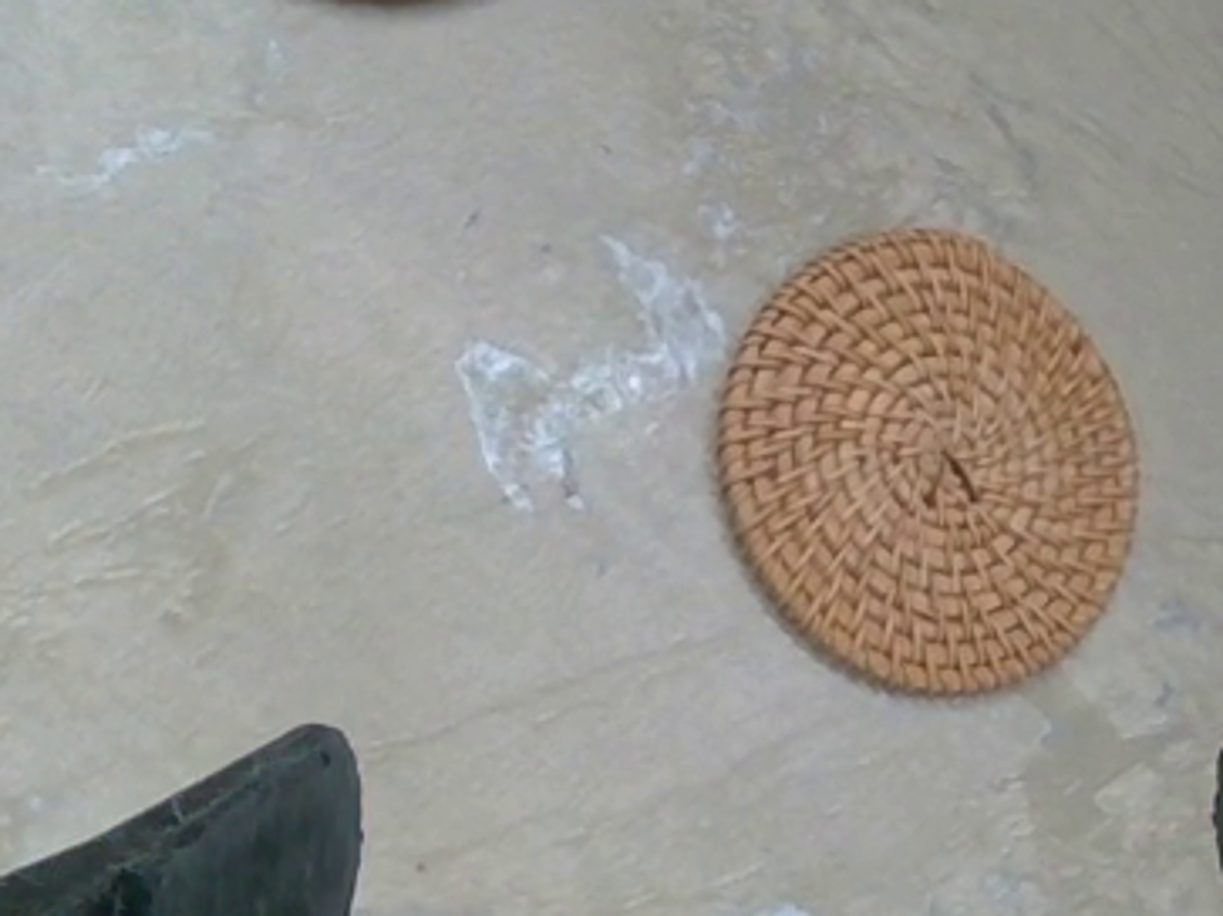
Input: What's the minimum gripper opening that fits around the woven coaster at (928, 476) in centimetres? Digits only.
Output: 9.9
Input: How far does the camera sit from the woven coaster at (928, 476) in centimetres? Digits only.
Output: 31.0
